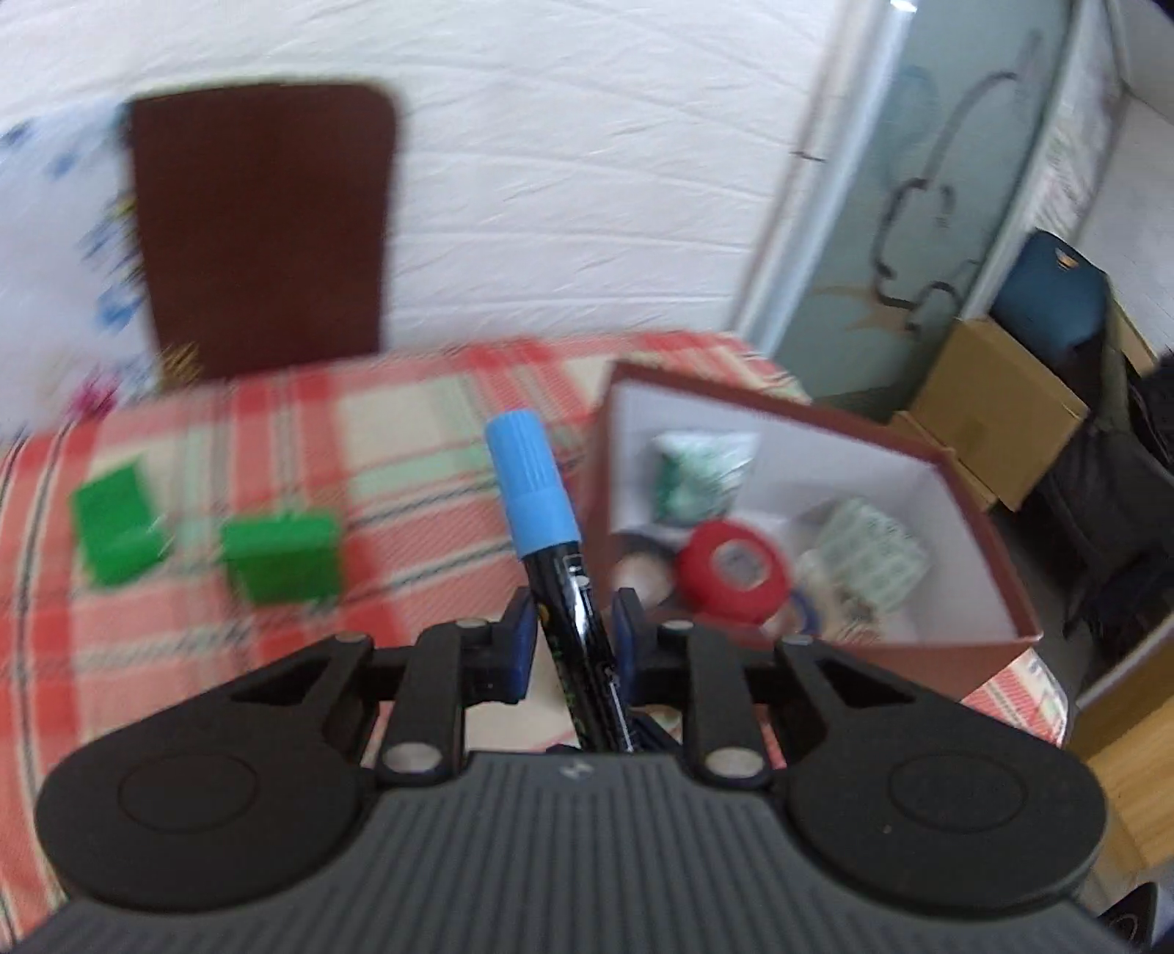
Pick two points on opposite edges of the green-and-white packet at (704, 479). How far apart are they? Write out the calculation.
True span ≈ 5.9 cm
Opposite edges: (655, 479), (744, 479)
Span in the image = 744 - 655 = 89 px
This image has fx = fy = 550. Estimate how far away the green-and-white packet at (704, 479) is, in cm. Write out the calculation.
Distance = focal length * true span / span in the image = 550 * 5.9 / 89 = 36.5 cm
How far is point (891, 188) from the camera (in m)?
0.643
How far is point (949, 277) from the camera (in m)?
0.946
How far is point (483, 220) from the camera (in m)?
0.434
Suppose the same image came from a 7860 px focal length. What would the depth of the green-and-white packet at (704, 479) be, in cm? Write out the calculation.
Distance = focal length * true span / span in the image = 7860 * 5.9 / 89 = 521.1 cm
